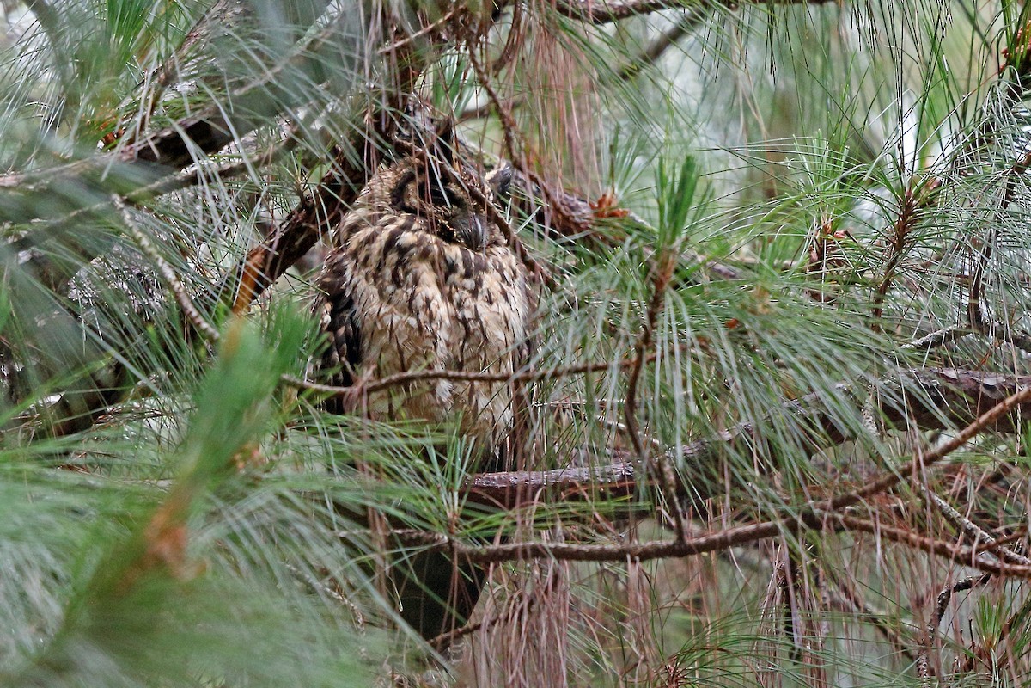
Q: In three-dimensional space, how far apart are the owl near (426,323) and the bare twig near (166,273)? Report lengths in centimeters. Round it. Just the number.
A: 42
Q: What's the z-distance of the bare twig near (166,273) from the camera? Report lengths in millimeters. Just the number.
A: 920
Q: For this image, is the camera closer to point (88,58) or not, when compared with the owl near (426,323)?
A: Yes.
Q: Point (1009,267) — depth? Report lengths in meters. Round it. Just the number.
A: 1.04
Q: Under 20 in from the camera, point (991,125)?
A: No.
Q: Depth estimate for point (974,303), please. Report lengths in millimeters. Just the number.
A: 1053
